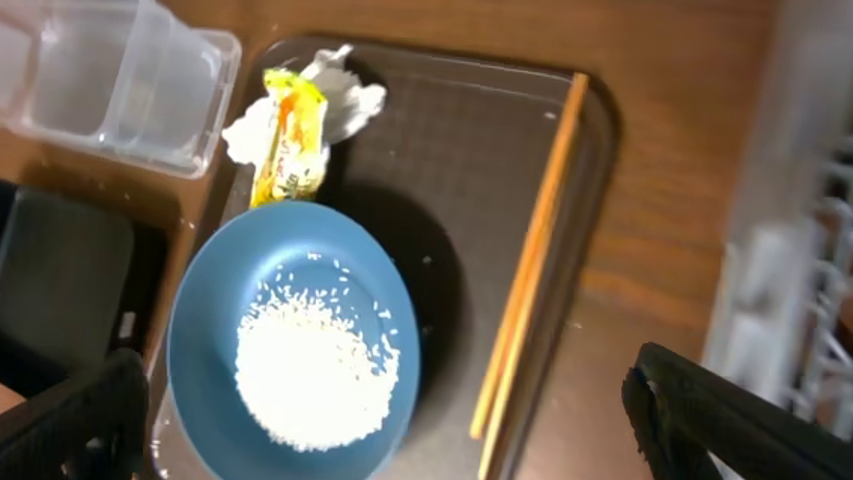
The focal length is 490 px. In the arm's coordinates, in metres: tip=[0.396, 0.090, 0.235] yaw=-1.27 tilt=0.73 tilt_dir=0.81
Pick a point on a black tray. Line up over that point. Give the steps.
Black tray: pixel (435, 175)
Going straight down, the gripper lands at: (533, 333)
Offset right in the picture ≈ -0.063 m
Offset up in the picture ≈ 0.111 m
Picture right, in the arm's axes = (cos(yaw), sin(yaw)) = (cos(-1.27), sin(-1.27)) = (0.296, -0.955)
Picture up, in the arm's axes = (-sin(yaw), cos(yaw)) = (0.955, 0.296)
Move = offset right × picture right + offset up × picture up = -0.063 × (0.296, -0.955) + 0.111 × (0.955, 0.296) = (0.087, 0.093) m
Target = tip + move = (0.396, 0.090) + (0.087, 0.093) = (0.483, 0.183) m
Distance to move = √(0.087² + 0.093²) = 0.127 m
Lined up before the move (within 0.02 m)? 0.127 ≥ 0.02, so no
